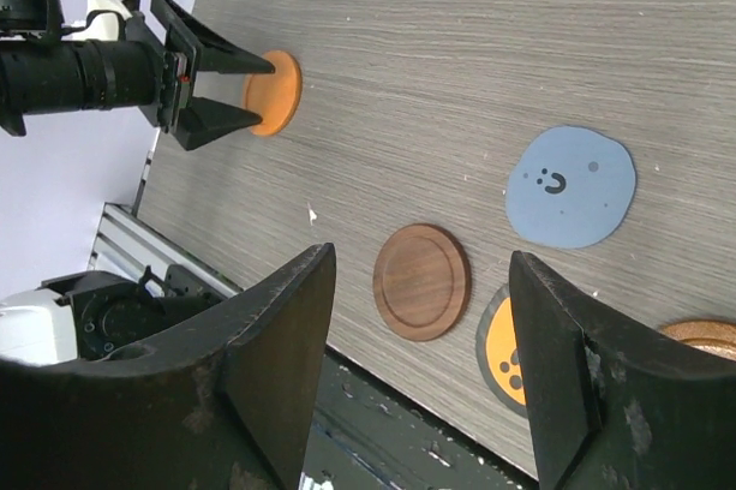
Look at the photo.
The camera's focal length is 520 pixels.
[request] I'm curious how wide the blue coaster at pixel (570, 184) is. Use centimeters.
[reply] I'd estimate 8.1 cm.
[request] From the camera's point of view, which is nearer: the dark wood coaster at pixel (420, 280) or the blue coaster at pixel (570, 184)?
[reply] The blue coaster is nearer the lens.
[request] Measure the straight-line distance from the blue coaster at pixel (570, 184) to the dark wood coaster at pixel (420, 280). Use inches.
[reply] About 5.3 in apart.
